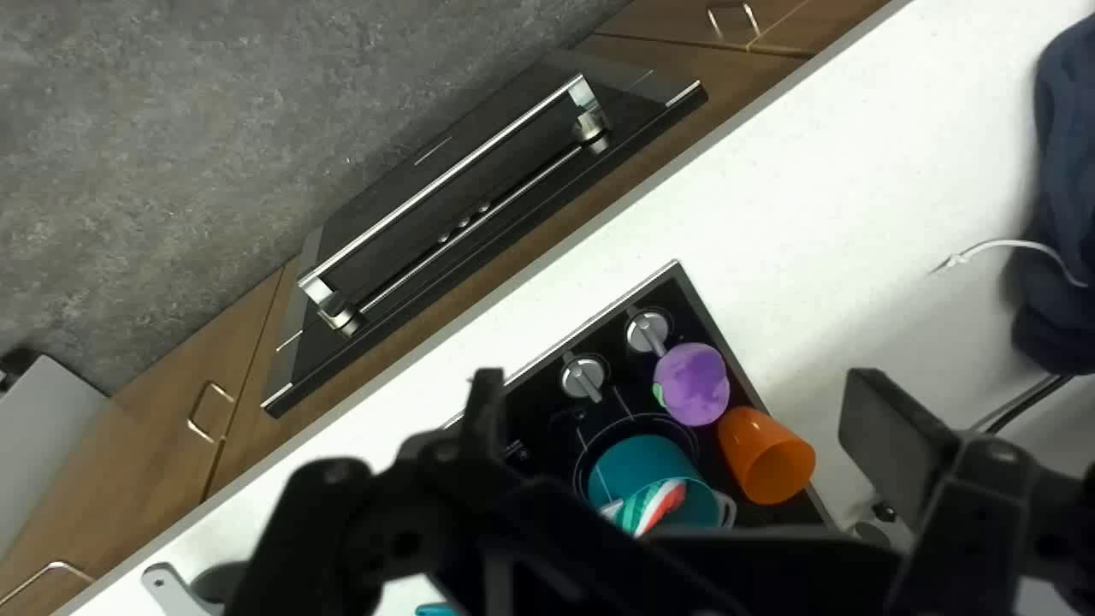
Operator: Exceeds 10 cm in width: the purple ball at [689, 370]? Return a boolean.
Robot: False
Operator: Depth estimate for the orange cup at [770, 456], please. I need it in cm. Round it. Reply in plain English.
Robot: Somewhere near 62 cm.
Operator: What's the z-distance of the purple ball at [689, 370] from the camera (cm)? Round it. Reply in plain English.
Robot: Roughly 55 cm from the viewpoint.
